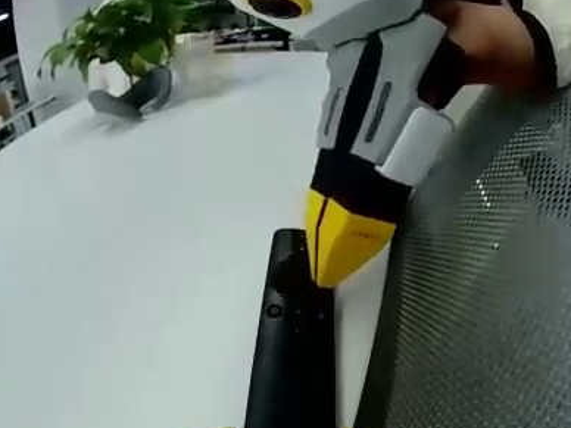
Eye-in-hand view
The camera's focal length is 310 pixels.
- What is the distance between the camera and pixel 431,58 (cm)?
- About 9.1 centimetres.
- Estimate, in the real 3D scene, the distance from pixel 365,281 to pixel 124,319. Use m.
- About 0.148 metres.
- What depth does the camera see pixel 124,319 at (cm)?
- About 16.3 centimetres.
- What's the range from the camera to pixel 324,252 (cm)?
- About 13.8 centimetres.
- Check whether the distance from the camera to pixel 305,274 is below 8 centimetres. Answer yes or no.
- No.
